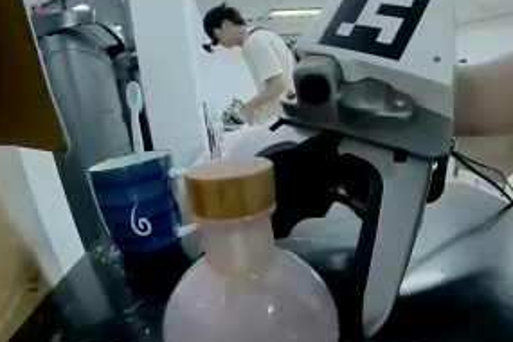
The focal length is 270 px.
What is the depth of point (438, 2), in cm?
9.7
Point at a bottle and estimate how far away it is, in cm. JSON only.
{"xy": [249, 333], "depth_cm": 9.7}
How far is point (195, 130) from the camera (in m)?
1.229
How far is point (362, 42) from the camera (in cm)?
12.1
